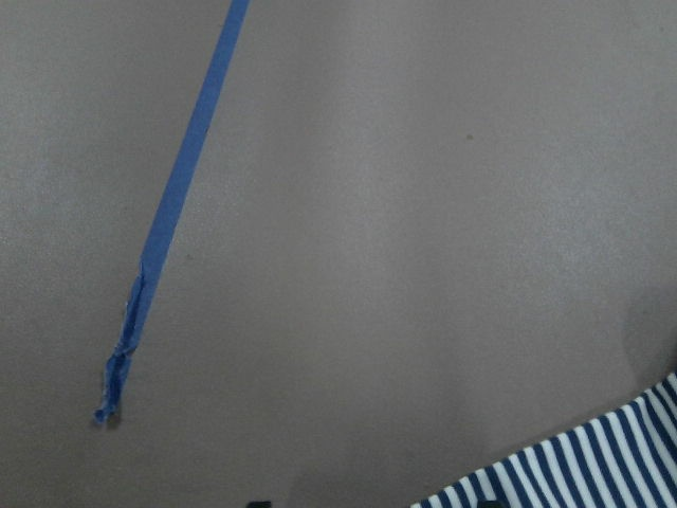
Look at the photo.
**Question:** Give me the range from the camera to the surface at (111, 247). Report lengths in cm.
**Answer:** about 19.8 centimetres

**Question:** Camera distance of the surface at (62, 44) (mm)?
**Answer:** about 248 millimetres

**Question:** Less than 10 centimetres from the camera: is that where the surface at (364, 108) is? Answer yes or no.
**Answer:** no

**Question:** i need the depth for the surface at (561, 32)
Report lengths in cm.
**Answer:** about 24.8 centimetres

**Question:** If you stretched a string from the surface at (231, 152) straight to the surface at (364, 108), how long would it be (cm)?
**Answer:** about 6.4 centimetres

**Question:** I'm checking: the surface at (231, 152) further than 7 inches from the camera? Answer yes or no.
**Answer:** yes

